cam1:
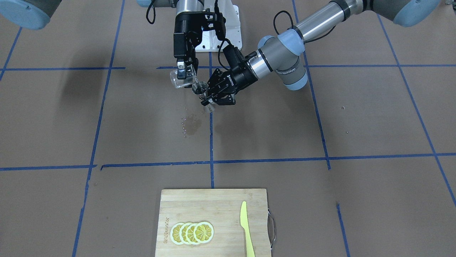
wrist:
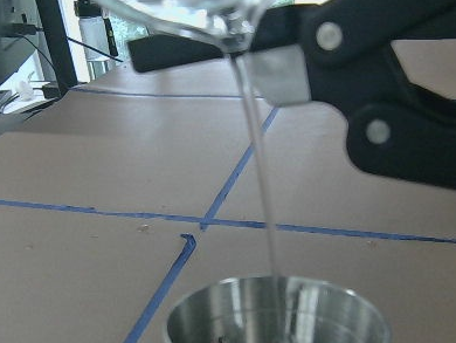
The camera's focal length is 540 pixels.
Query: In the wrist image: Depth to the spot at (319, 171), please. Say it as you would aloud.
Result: sixty-five centimetres
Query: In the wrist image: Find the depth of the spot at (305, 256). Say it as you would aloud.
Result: forty-nine centimetres
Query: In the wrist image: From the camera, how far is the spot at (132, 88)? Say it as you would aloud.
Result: one hundred three centimetres
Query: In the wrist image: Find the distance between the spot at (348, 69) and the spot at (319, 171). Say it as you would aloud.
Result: fifty-four centimetres
